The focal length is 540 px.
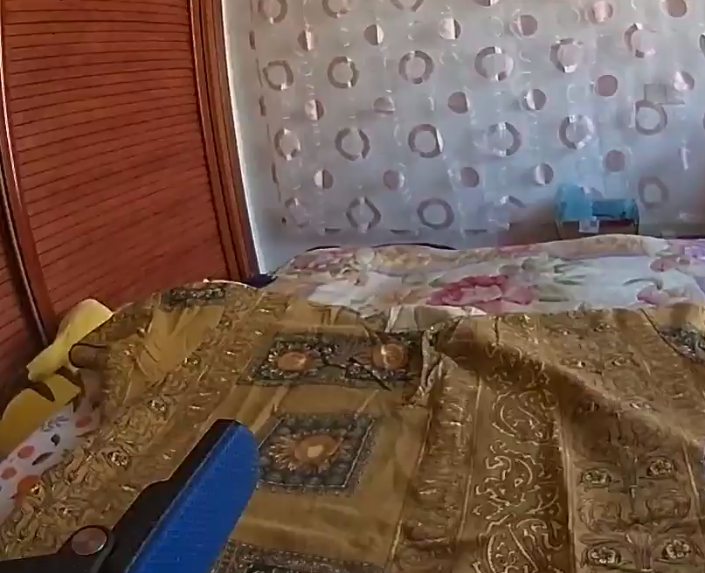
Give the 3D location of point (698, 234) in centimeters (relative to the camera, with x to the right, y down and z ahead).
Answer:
(126.3, -19.3, 171.7)

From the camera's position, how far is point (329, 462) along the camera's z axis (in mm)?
364

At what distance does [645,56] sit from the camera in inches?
63.85

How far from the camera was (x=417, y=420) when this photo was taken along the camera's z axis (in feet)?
1.281

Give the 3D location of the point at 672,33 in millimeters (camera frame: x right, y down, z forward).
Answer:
(1094, -921, 1548)

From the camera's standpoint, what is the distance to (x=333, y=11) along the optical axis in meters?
1.959

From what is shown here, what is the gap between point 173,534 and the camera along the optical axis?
0.081 meters

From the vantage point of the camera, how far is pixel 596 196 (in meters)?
1.855

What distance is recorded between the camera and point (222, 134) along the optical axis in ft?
4.650

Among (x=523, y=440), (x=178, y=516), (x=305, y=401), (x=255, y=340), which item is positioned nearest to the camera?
(x=178, y=516)

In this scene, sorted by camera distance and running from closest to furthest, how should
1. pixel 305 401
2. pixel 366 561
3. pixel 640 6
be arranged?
1. pixel 366 561
2. pixel 305 401
3. pixel 640 6

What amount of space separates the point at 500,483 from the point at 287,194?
210.5cm

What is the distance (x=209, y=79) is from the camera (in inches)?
52.77

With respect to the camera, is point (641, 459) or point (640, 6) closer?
point (641, 459)

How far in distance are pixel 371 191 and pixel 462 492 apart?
6.354 feet

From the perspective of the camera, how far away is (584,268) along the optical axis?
1.223 meters

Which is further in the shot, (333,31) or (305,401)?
(333,31)

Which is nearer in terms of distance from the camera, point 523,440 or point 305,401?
point 523,440

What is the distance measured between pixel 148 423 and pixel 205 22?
3.934 feet

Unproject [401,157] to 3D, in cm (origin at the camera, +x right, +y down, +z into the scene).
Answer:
(18.2, -50.1, 209.0)

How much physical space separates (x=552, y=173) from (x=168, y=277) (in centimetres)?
141.8

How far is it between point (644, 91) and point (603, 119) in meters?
0.190

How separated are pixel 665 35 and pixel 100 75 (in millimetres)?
1786
